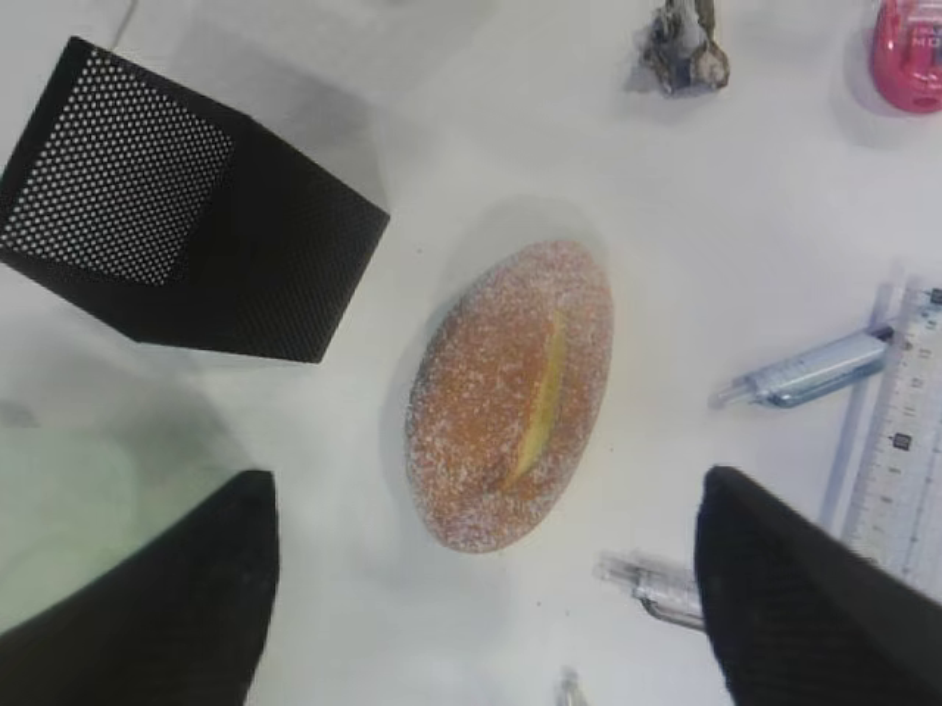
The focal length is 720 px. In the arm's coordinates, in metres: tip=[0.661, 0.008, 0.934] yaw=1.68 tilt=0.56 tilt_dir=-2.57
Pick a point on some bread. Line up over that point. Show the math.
Bread: pixel (508, 399)
Where the gripper would land: (579, 471)
Offset right in the image ~ -0.020 m
Offset up in the image ~ 0.023 m
Image right, in the arm's axes = (cos(yaw), sin(yaw)) = (cos(1.68), sin(1.68)) = (-0.109, 0.994)
Image up, in the arm's axes = (-sin(yaw), cos(yaw)) = (-0.994, -0.109)
Move = offset right * image right + offset up * image up = -0.020 * (-0.109, 0.994) + 0.023 * (-0.994, -0.109) = (-0.021, -0.022) m
New position = tip + move = (0.661, 0.008) + (-0.021, -0.022) = (0.640, -0.014) m
Distance to move = sqrt((-0.021)**2 + (-0.022)**2) = 0.030 m
Lined up before the move (within 0.02 m)? 0.030 >= 0.02, so no
